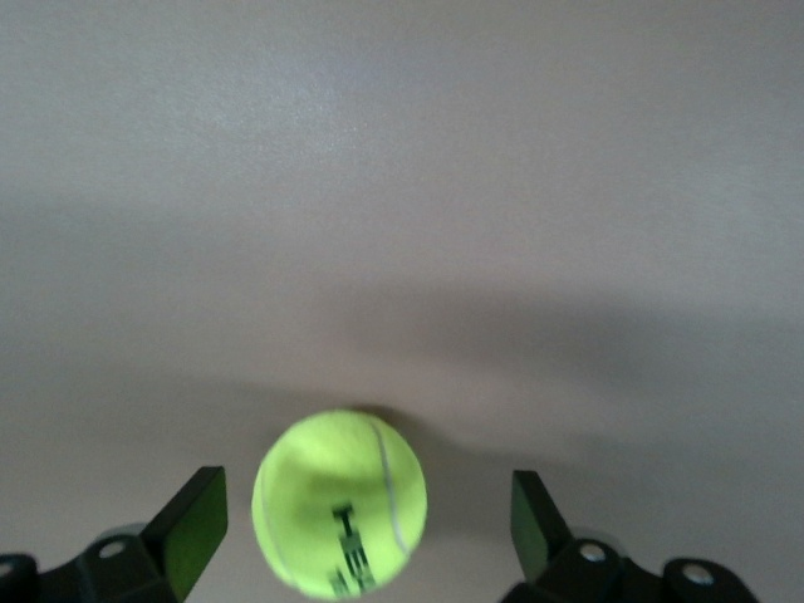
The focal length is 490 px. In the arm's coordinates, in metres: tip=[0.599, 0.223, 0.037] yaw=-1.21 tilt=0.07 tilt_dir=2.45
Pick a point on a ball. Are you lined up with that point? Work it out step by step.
Ball: pixel (338, 501)
Spot straight below the gripper: (372, 480)
Gap right in the picture ≈ -0.011 m
Gap up in the picture ≈ -0.004 m
Picture right, in the arm's axes = (cos(yaw), sin(yaw)) = (cos(-1.21), sin(-1.21)) = (0.353, -0.936)
Picture up, in the arm's axes = (-sin(yaw), cos(yaw)) = (0.936, 0.353)
Move = gap right * picture right + gap up * picture up = -0.011 * (0.353, -0.936) + (-0.004) * (0.936, 0.353) = (-0.008, 0.009) m
Target = tip + move = (0.599, 0.223) + (-0.008, 0.009) = (0.591, 0.232) m
Distance to move = sqrt((-0.008)^2 + 0.009^2) = 0.012 m
Lined up (within 0.02 m)? 0.012 < 0.02, so yes
